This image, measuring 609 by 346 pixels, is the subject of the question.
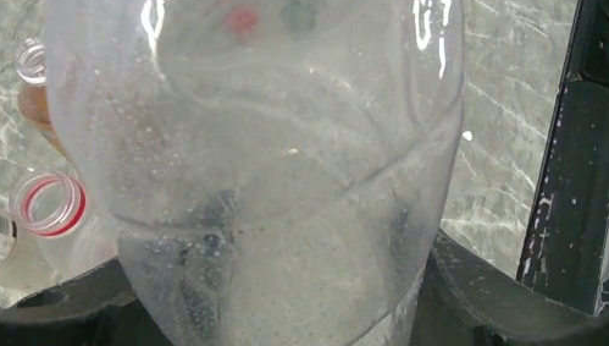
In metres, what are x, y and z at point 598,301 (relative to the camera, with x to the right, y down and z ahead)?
(0.245, 0.107, 0.428)

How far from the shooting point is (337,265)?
0.067 metres

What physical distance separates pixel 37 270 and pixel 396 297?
0.448 m

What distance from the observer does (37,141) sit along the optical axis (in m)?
0.533

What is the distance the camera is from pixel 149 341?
8.3 centimetres

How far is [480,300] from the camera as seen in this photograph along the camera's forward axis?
7.9 cm

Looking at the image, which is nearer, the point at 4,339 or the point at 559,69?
the point at 4,339

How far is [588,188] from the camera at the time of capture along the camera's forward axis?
46.4 centimetres

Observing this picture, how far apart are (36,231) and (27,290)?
23.5 centimetres

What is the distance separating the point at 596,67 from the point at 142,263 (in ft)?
1.735

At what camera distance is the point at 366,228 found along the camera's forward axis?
0.069 metres

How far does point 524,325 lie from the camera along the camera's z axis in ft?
0.214

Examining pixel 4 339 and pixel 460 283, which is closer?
pixel 4 339

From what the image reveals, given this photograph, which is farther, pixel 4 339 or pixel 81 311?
pixel 81 311

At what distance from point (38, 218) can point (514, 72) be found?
441 mm

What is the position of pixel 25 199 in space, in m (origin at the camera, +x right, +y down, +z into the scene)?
(-0.138, 0.013, 0.271)

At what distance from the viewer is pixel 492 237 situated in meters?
0.459

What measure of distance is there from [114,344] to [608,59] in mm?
558

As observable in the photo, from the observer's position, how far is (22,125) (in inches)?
21.30

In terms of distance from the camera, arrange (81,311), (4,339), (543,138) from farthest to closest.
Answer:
(543,138) > (81,311) > (4,339)

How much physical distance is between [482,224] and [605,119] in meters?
0.165

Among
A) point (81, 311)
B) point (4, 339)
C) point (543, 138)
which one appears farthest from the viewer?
point (543, 138)

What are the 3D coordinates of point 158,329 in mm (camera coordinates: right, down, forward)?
(-23, 25, 87)
